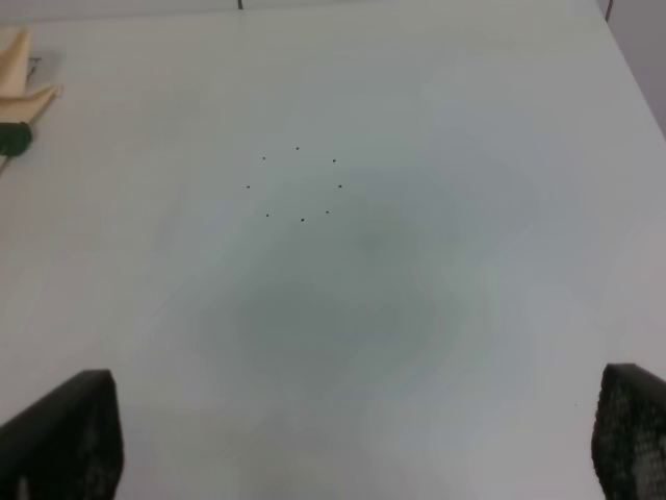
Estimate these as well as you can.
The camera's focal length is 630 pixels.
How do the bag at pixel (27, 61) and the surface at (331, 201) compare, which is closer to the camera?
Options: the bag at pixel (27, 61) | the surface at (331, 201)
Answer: the surface at (331, 201)
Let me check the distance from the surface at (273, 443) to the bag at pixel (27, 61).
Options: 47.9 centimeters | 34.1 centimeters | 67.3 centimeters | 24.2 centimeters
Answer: 47.9 centimeters
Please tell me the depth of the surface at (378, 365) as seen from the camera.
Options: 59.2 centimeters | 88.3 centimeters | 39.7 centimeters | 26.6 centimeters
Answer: 39.7 centimeters
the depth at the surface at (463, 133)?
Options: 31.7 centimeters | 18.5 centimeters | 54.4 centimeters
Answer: 54.4 centimeters
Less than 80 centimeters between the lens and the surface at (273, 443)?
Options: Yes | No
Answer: Yes
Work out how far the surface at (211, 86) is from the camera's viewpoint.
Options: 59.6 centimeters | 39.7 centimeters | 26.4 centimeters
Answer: 59.6 centimeters
